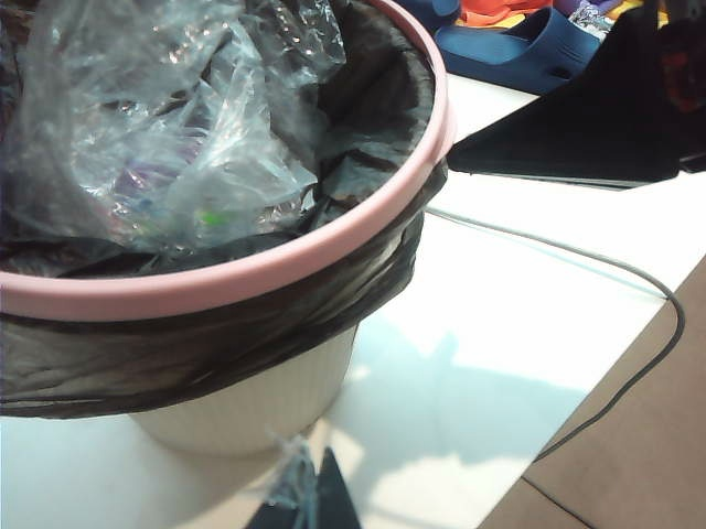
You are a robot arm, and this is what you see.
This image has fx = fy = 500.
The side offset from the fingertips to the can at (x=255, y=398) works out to 5.3 cm left.
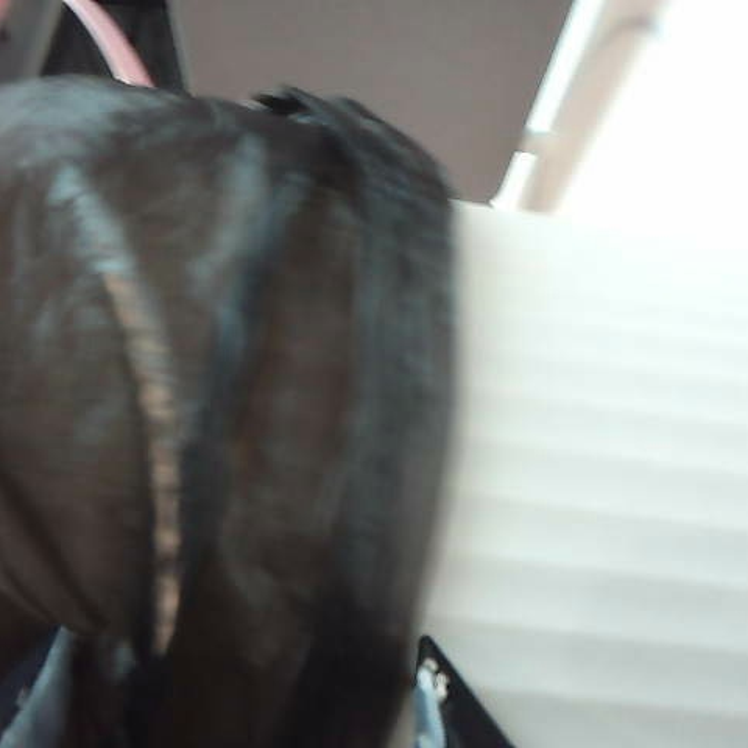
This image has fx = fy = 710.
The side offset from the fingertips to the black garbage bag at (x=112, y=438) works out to 1.8 cm left.
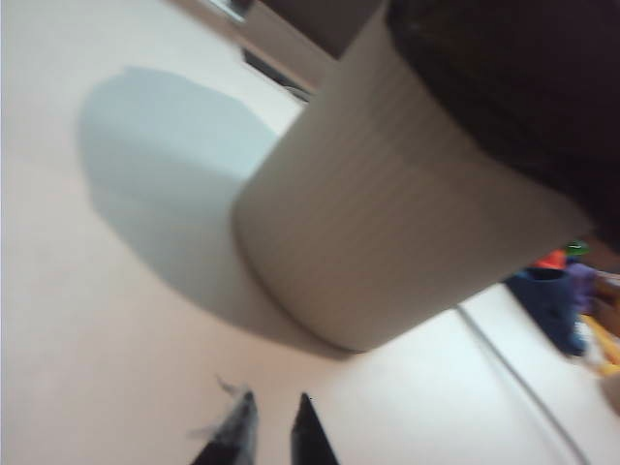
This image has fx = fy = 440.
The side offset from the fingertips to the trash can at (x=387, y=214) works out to 4.9 cm right.
